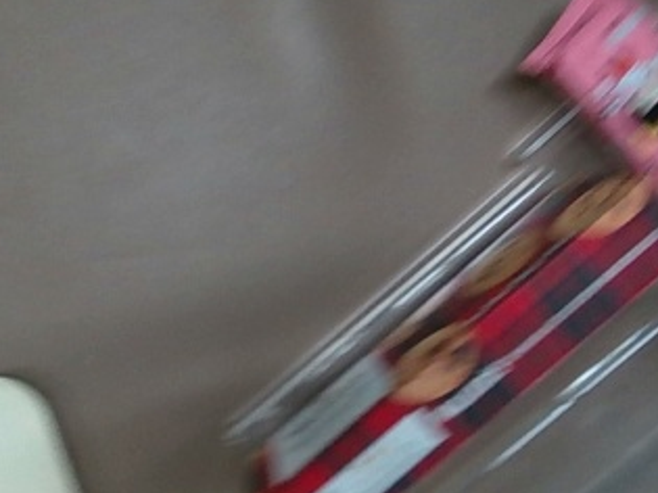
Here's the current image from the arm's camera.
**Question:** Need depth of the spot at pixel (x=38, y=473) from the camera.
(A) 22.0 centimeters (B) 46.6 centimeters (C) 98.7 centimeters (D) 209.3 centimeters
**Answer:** B

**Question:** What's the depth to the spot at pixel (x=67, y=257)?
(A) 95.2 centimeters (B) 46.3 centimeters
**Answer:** B

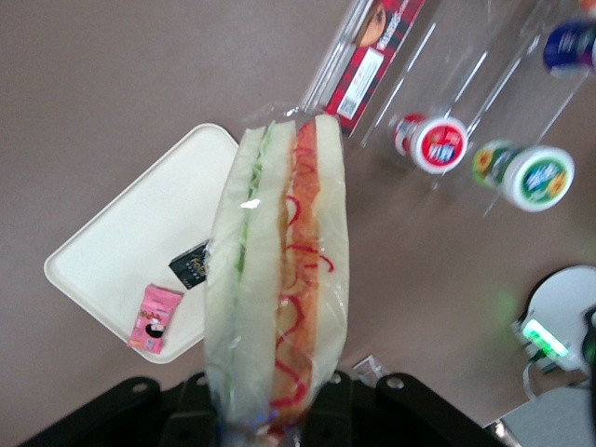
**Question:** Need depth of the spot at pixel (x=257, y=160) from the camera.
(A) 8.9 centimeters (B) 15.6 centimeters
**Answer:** B

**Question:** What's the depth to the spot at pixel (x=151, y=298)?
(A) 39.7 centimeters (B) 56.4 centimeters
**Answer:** B

